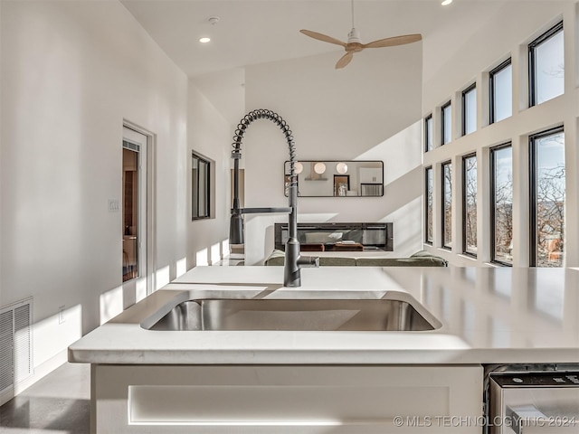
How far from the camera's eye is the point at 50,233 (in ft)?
9.82

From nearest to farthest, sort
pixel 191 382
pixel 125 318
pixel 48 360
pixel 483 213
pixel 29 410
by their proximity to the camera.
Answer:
pixel 191 382
pixel 125 318
pixel 29 410
pixel 48 360
pixel 483 213

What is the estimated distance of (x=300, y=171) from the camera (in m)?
6.79

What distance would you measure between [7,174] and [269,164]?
447cm

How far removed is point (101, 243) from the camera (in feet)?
12.5

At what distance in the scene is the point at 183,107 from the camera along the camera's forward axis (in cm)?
629

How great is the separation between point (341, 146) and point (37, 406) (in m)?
5.37

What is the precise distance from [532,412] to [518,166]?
15.5ft

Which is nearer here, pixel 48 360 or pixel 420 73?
pixel 48 360

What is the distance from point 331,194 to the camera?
6.82m

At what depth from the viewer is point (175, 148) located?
592cm

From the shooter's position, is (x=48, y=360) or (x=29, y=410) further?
(x=48, y=360)

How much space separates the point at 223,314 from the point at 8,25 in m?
2.36

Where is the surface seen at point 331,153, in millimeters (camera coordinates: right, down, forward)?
(656, -994, 6824)

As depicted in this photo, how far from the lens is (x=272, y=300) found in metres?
1.29

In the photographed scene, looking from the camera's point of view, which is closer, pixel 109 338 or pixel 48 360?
pixel 109 338

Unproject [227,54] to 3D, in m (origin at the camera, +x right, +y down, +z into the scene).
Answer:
(-0.82, -2.16, 5.82)

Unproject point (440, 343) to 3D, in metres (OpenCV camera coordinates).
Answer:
(0.27, 0.23, 0.78)

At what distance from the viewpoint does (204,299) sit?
51.1 inches

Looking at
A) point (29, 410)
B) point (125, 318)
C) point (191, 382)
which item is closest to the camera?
point (191, 382)

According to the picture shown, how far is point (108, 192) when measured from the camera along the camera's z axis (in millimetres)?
3926

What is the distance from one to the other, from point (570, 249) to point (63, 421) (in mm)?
4182

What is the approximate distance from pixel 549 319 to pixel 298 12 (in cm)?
457
